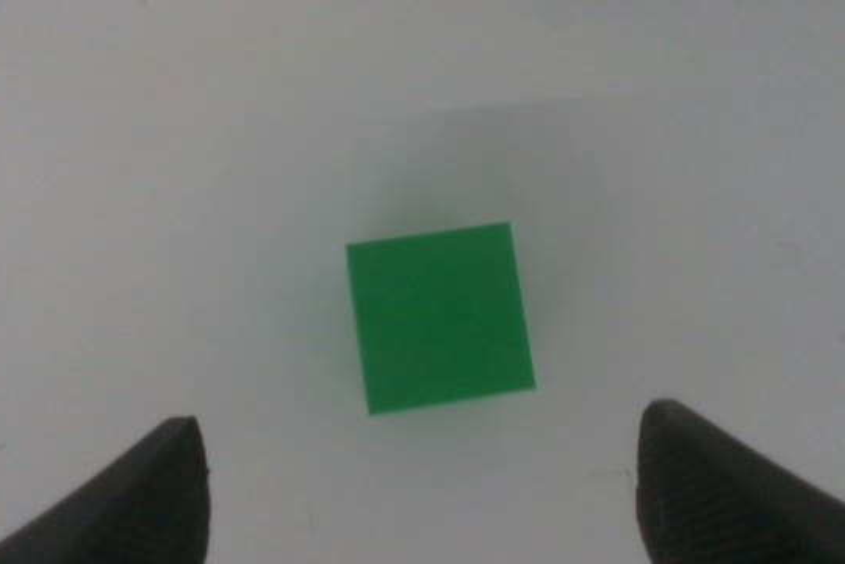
Q1. how far the green cube at (435,295) from gripper fingers
Options: 33.0 cm | 17.0 cm | 64.3 cm | 8.7 cm
A1. 8.7 cm

